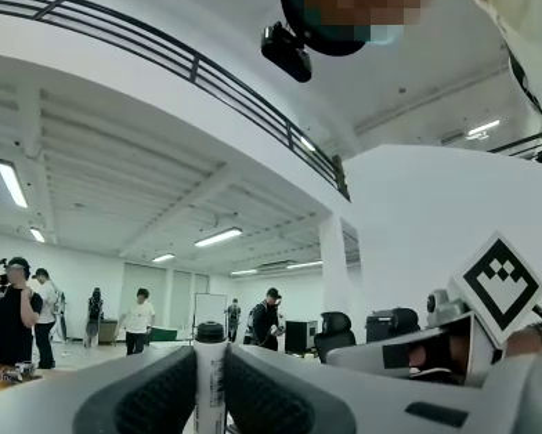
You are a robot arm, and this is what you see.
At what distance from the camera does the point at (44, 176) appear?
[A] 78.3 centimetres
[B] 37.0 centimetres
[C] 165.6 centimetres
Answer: C
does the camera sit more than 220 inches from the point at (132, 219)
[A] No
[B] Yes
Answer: A
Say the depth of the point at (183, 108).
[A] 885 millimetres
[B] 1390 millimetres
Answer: B
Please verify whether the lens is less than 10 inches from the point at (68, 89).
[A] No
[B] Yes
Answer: A
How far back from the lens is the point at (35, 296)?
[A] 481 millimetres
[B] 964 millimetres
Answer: B
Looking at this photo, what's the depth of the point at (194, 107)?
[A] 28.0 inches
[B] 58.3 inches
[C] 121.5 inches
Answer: B
